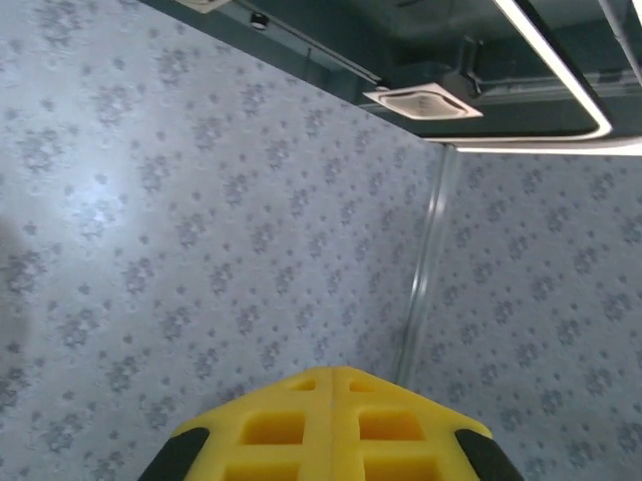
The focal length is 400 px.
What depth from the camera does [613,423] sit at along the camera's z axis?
0.631 metres

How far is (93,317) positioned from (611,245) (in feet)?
2.603

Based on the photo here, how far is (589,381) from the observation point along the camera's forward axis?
26.03 inches

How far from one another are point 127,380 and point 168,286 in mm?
130

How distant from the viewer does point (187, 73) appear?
0.491 metres

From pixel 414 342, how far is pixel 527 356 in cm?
24.2

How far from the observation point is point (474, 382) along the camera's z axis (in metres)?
0.796

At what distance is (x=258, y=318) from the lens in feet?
2.062

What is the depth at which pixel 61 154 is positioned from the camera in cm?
41.5

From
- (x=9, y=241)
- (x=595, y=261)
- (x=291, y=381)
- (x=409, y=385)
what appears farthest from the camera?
(x=409, y=385)

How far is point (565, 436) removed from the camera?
67.6cm

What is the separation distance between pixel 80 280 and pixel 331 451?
0.482m

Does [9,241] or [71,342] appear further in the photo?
[71,342]

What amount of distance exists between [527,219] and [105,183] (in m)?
0.715

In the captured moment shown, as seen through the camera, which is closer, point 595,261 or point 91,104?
point 91,104

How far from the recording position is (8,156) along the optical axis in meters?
0.386

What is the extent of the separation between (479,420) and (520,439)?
7.8cm

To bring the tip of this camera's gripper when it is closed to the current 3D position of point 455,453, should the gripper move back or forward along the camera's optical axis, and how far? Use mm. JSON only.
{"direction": "back", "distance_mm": 36}

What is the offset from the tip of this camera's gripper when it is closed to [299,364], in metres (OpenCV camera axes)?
(-0.049, 0.186, 0.615)

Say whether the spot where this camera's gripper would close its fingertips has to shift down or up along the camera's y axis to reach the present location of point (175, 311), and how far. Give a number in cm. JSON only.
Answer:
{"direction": "down", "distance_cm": 6.0}

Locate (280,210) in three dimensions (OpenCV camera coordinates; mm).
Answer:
(-72, -48, 623)

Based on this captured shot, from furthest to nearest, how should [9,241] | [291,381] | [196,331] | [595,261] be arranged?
[595,261]
[196,331]
[9,241]
[291,381]

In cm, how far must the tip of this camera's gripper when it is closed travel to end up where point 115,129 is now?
45.8

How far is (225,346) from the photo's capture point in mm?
596

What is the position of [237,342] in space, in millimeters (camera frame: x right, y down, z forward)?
(-137, 157, 609)

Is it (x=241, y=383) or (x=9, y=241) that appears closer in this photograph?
(x=9, y=241)

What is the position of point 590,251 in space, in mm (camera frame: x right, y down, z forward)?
(464, 17, 684)
